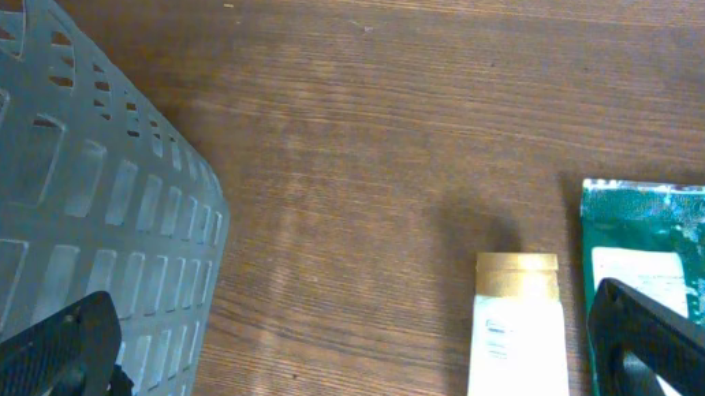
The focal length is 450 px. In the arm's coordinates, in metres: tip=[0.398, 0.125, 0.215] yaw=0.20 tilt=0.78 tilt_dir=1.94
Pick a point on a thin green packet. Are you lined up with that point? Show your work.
Thin green packet: pixel (681, 239)
Spot straight below the gripper: (393, 306)
Offset right in the image ≈ 0.184 m
Offset up in the image ≈ 0.042 m
Image right, in the arm's axes = (cos(yaw), sin(yaw)) = (cos(0.20), sin(0.20)) = (0.980, 0.199)
Image up, in the arm's axes = (-sin(yaw), cos(yaw)) = (-0.199, 0.980)
Move = offset right × image right + offset up × image up = 0.184 × (0.980, 0.199) + 0.042 × (-0.199, 0.980) = (0.172, 0.078) m
New position = tip + move = (0.398, 0.125) + (0.172, 0.078) = (0.570, 0.203) m
Length of the move = √(0.172² + 0.078²) = 0.189 m
Lined up (within 0.02 m)? 0.189 ≥ 0.02, so no
